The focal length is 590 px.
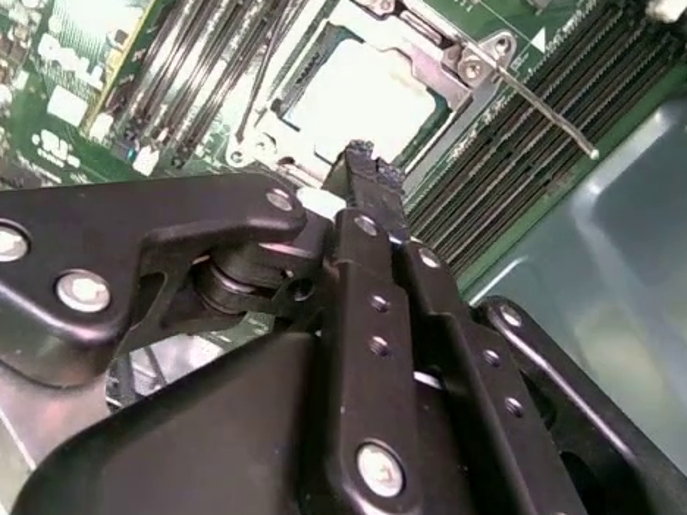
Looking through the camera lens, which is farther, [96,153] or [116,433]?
[96,153]

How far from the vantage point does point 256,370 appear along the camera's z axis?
0.078 meters

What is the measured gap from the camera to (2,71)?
21.1 centimetres

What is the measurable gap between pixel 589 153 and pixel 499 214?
0.042 meters

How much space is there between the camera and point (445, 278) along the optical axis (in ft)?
0.397

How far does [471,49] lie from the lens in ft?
0.670

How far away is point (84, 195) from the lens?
8.4 centimetres

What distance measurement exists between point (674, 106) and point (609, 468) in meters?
0.169

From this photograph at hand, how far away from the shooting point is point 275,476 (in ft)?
0.215

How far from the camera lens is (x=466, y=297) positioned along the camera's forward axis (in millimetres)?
267

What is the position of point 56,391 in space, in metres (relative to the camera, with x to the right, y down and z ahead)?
(-0.035, 0.016, 0.069)

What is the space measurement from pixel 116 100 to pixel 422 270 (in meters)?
0.145

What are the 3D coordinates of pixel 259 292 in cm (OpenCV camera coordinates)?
(-1.6, 0.7, 11.0)

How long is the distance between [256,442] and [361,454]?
0.013m

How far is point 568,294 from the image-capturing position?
0.705 ft

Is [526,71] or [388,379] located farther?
[526,71]

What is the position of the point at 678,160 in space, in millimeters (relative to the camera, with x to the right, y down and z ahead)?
(116, -34, 204)

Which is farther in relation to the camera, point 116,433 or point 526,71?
point 526,71

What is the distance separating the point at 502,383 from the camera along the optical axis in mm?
90

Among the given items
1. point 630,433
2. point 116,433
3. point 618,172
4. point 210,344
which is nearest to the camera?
point 116,433

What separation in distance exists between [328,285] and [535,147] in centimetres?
15.7

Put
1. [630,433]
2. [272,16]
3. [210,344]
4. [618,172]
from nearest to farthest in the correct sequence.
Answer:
[630,433] < [272,16] < [618,172] < [210,344]

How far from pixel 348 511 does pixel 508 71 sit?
18.9cm
